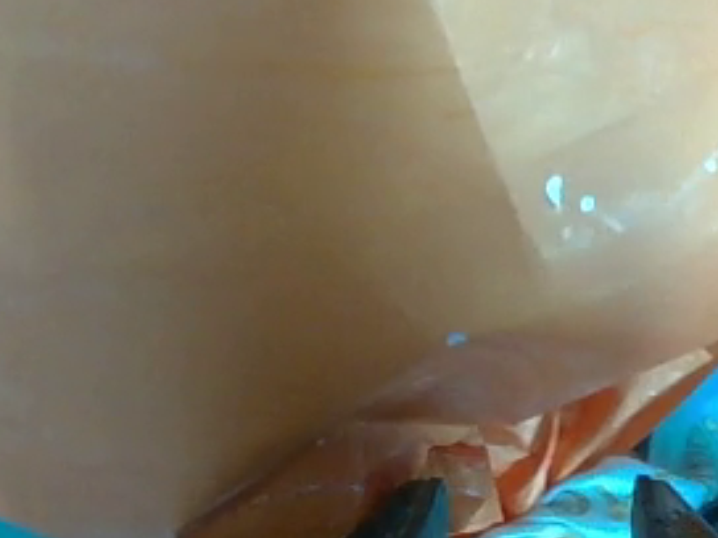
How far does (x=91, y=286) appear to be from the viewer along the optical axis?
13.2 cm

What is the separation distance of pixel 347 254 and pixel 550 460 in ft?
0.166

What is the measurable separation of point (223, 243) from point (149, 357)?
1.8 cm

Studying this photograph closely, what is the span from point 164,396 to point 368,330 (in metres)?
0.028

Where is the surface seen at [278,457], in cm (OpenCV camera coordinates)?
(-1.1, 2.7, 14.7)

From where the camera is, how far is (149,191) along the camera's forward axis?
0.130m

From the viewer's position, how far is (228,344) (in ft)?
0.449

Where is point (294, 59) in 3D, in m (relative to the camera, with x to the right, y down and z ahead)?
(-0.007, -0.024, 0.126)

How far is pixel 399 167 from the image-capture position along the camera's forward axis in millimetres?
131

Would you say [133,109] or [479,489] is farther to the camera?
[479,489]

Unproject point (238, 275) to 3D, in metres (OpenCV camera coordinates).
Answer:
(-0.015, 0.001, 0.134)

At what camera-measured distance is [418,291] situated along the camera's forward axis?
0.136 metres

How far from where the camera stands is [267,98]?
127mm

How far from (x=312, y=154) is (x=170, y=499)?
5.2cm

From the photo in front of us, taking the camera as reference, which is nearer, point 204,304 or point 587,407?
point 204,304

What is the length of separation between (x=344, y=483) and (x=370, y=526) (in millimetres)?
22

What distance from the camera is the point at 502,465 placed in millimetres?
155

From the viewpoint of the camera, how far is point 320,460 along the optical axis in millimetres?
143

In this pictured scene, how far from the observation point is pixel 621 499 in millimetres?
166
